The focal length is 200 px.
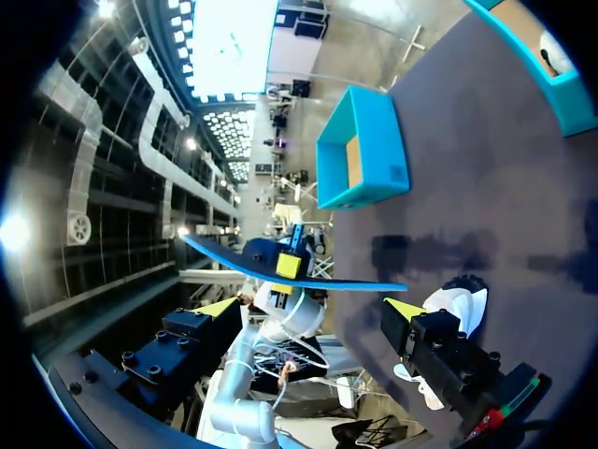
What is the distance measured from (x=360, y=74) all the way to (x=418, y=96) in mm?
2420

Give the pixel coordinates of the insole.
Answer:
(299, 274)

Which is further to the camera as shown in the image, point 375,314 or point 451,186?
point 375,314

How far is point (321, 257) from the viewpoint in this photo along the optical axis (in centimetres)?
368.3

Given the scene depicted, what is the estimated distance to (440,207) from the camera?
0.352 meters

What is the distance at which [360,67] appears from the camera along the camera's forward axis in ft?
6.402

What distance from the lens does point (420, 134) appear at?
386mm

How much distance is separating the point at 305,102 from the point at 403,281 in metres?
6.086

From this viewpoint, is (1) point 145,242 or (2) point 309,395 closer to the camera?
(2) point 309,395

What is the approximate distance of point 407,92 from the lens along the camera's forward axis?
15.41 inches

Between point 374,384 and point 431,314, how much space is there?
8.142 feet

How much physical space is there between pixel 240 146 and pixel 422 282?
798.9cm

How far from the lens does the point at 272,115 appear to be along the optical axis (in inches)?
261.39

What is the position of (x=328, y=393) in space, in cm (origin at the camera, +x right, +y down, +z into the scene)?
(22.4, 226.9, 203.6)

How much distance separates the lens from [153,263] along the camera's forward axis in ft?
14.440

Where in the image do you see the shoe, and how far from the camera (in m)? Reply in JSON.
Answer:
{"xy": [458, 309], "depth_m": 0.221}

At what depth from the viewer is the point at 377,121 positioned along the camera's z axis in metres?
0.437

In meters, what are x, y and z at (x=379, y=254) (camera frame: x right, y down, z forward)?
(0.213, 0.079, 0.594)

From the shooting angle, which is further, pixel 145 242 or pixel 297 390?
pixel 145 242
